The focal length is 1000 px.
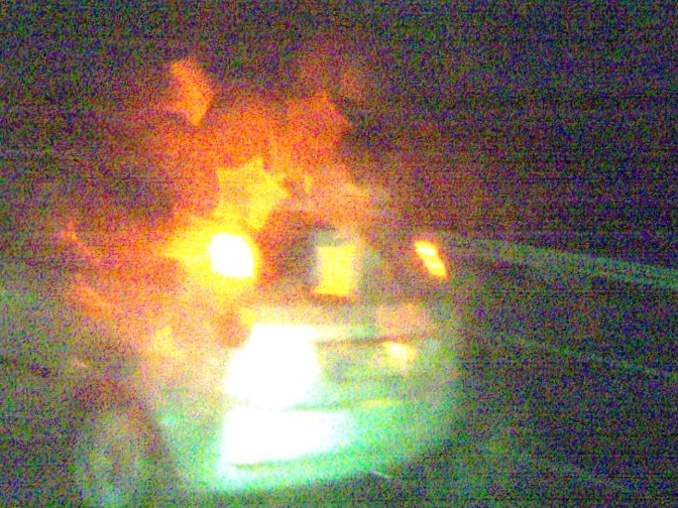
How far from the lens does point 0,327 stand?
15.3 ft

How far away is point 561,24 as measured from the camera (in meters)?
19.7

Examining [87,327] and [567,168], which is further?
[567,168]

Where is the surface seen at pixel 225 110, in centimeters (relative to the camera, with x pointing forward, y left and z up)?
(2745, 282, 365)

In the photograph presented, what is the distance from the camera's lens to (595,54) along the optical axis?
18358 mm

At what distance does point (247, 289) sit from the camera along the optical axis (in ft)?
13.0

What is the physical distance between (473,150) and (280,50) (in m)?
7.84

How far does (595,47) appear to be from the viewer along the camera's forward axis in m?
18.4

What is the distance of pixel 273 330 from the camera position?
3.64 m

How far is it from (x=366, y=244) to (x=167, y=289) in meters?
0.92

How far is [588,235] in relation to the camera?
73.0 feet

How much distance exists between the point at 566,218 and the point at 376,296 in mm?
18831

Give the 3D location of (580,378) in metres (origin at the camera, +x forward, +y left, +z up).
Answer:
(8.51, -2.08, -1.06)

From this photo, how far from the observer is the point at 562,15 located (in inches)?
760

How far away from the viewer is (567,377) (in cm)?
868

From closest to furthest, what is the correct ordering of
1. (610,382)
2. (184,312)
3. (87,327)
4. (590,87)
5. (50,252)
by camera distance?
(184,312) → (87,327) → (50,252) → (610,382) → (590,87)

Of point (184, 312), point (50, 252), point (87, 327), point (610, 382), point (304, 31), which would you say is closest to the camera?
point (184, 312)

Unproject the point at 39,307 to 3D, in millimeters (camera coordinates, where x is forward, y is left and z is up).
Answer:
(4530, 1183, -207)

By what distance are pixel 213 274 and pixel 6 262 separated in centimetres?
104

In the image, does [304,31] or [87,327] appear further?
[304,31]

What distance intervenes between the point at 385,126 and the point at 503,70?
4.61 metres

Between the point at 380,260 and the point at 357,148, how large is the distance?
2148 cm

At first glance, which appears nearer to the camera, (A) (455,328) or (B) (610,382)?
(A) (455,328)
